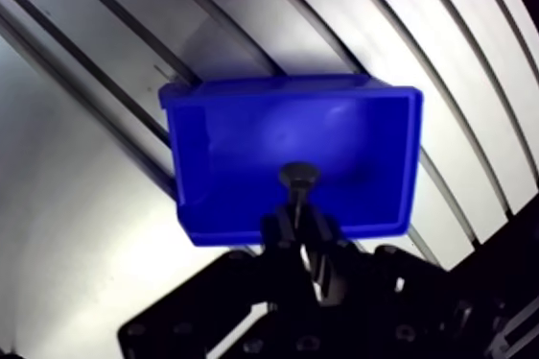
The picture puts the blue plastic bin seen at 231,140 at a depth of 0.292 m.
